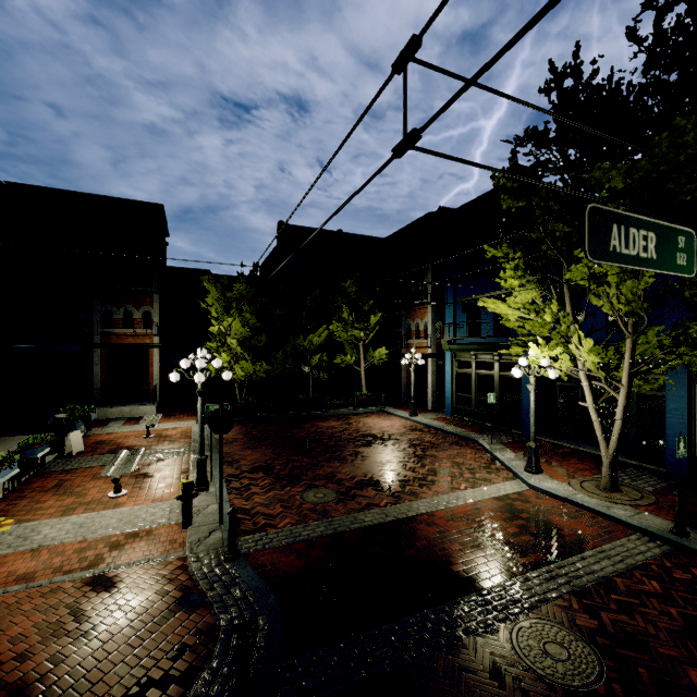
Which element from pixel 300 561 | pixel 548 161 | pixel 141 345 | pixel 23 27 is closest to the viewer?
pixel 300 561

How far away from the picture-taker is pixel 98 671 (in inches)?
160

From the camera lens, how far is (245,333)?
1805 cm

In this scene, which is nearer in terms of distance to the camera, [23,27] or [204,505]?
[204,505]

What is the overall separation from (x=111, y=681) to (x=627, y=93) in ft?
45.4

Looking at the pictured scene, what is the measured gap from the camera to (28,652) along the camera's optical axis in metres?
4.25

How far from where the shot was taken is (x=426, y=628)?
15.6 feet

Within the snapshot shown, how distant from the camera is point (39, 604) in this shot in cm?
505

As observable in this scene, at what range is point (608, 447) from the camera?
9.05 metres

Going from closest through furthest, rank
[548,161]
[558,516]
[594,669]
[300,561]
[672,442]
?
1. [594,669]
2. [300,561]
3. [558,516]
4. [548,161]
5. [672,442]

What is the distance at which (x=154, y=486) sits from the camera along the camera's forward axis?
940 cm

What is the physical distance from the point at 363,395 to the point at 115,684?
710 inches

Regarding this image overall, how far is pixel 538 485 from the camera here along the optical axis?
30.8 feet

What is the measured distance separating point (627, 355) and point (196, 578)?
10.5 metres

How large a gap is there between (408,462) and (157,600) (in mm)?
8194

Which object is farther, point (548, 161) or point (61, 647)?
point (548, 161)

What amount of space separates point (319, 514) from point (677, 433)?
1050 centimetres

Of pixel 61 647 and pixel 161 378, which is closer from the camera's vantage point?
pixel 61 647

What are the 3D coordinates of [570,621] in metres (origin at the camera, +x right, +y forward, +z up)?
(3.12, 4.90, -3.84)

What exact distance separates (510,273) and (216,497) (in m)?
9.35

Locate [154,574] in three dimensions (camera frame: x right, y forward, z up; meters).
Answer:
(-3.20, 5.73, -3.72)

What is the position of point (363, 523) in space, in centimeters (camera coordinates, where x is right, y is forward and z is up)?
(32, 762, -382)

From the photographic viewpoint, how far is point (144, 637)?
179 inches
